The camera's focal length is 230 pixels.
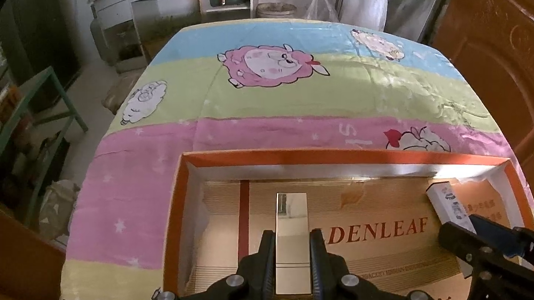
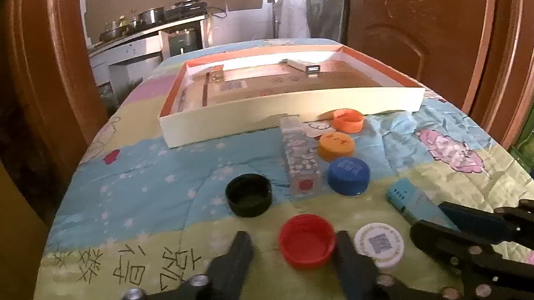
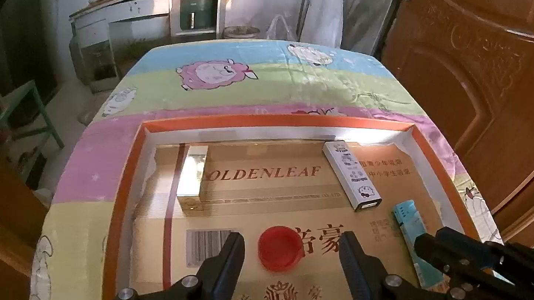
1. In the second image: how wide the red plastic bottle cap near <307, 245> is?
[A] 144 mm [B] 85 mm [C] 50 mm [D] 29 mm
D
